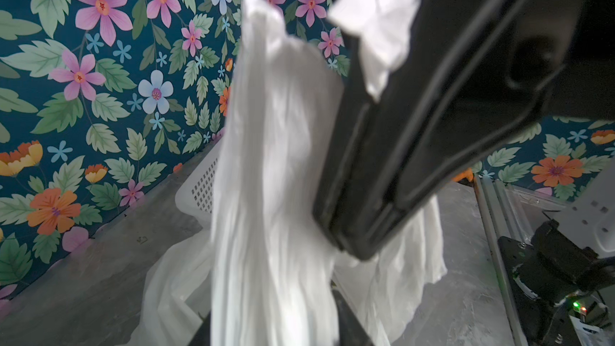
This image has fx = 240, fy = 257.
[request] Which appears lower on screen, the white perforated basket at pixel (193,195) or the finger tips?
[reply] the finger tips
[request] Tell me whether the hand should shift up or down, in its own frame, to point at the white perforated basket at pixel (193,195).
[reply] down
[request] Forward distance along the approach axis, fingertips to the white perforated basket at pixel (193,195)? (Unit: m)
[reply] 0.316
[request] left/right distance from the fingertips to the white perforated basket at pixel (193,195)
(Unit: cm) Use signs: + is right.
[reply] -16.8
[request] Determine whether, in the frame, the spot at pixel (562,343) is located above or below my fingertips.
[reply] below
